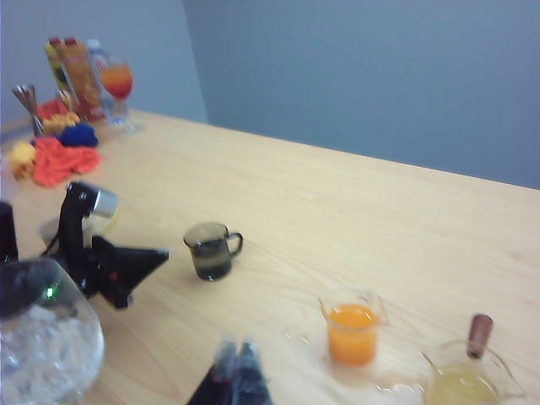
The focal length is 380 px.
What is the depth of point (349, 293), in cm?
47.1
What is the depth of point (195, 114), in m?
2.447
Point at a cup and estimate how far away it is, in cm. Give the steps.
Position in the image: (212, 251)
Edges: (206, 222), (226, 273)
Span in pixels = sqrt((226 - 206)^2 + (273 - 222)^2) = 55 px
Actual span ≈ 7.6 cm
Distance from the camera = focal length * actual span / span in pixels = 380 * 7.6 / 55 = 52.5 cm
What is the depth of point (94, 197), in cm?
38.4
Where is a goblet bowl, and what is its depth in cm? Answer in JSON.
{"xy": [42, 338], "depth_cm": 24.8}
